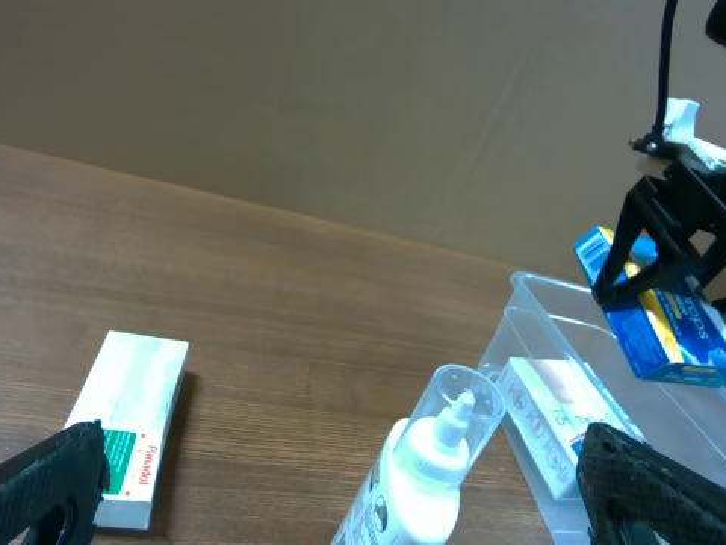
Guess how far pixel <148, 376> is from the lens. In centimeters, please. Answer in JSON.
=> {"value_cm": 28.0}
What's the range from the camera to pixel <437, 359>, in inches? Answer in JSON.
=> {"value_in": 17.6}
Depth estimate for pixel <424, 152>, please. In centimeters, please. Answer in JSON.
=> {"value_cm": 60.1}
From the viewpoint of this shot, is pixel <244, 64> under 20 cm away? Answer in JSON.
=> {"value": false}
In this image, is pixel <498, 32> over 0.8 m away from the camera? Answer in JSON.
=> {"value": false}
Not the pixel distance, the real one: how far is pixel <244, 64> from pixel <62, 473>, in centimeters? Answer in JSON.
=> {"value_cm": 51.3}
